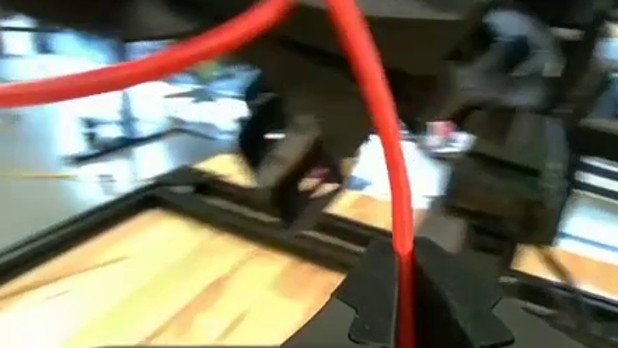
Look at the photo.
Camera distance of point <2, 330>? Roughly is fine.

Depth: 35 centimeters.

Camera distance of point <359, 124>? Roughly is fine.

Depth: 14 centimeters.

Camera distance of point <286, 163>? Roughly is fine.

Depth: 19 centimeters.

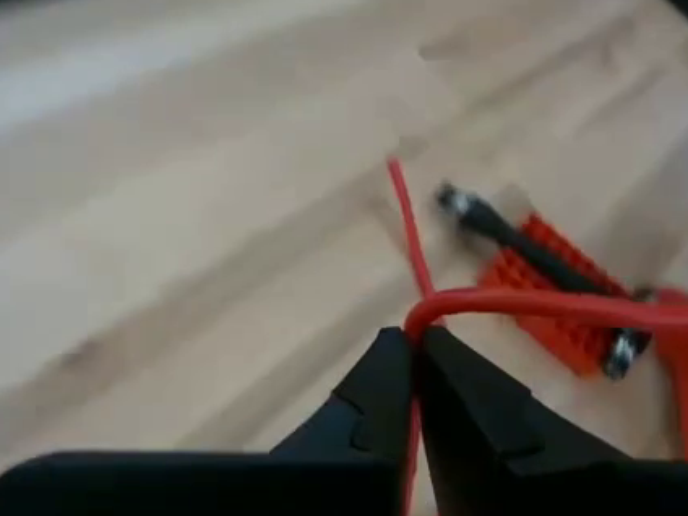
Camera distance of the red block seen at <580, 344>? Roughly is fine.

Depth: 21 centimeters.

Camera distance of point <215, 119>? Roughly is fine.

Depth: 23 centimeters.

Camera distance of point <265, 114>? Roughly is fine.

Depth: 24 centimeters.

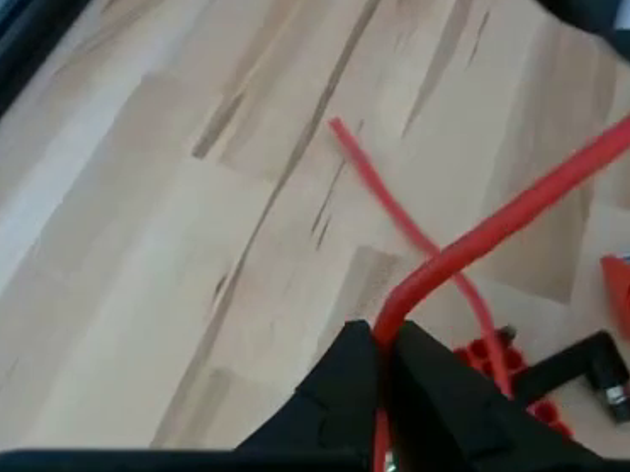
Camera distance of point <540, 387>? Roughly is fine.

Depth: 19 centimeters.

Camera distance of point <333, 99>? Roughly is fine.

Depth: 27 centimeters.

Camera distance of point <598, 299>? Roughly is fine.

Depth: 22 centimeters.

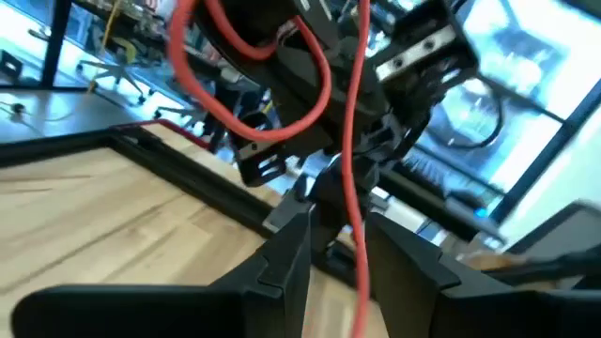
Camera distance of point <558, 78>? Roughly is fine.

Depth: 267 centimeters.

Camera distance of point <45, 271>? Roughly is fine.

Depth: 26 centimeters.

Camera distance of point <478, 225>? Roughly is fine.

Depth: 74 centimeters.

